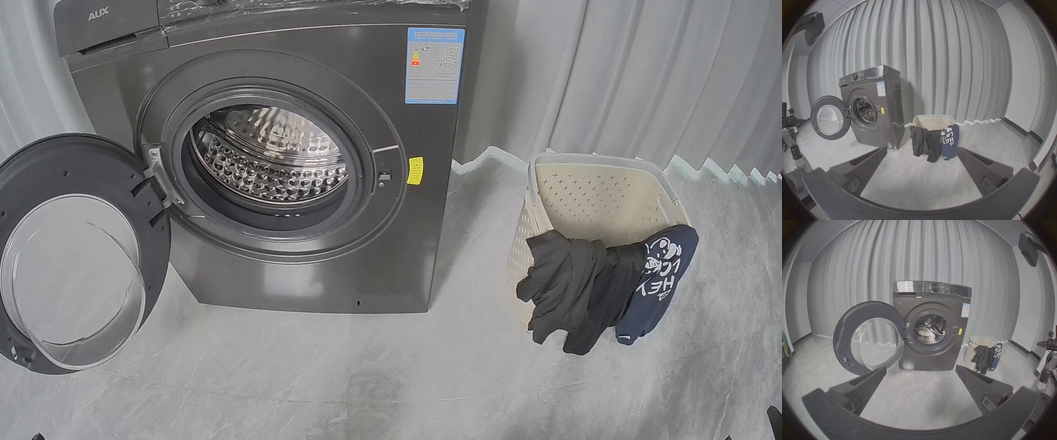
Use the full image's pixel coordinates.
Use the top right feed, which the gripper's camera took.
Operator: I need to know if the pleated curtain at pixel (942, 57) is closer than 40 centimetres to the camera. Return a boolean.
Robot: false
